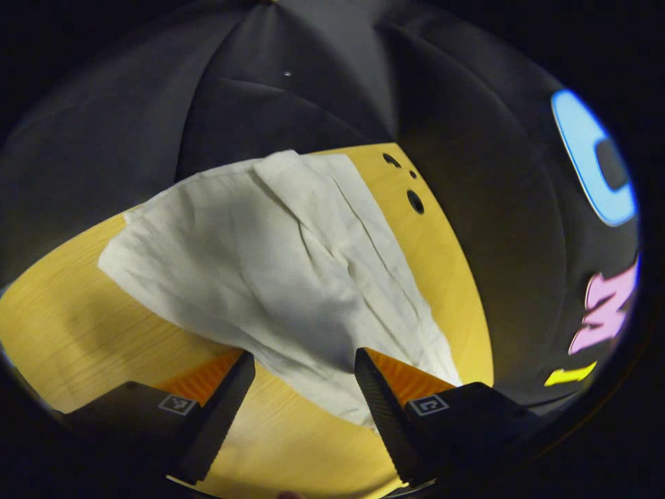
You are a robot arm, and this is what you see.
Input: The surface at column 474, row 173 vs the surface at column 158, row 129: is the first one nearer the camera? (yes/no)
Output: No.
Input: If I'm looking through this camera, how far away is the surface at column 416, row 303?
Output: 28.0 centimeters.
Input: Tell me the distance between the camera and the surface at column 194, row 249.
Output: 13.3 centimeters.
Input: Now determine: the surface at column 384, row 116 or the surface at column 224, row 350, which is farther from the camera?
Output: The surface at column 384, row 116.
Input: Please tell me the depth of the surface at column 371, row 308 as seen from the camera.
Output: 21.6 centimeters.
Input: Next, the distance between the surface at column 158, row 129 and the surface at column 224, row 350.
Output: 40.9 centimeters.
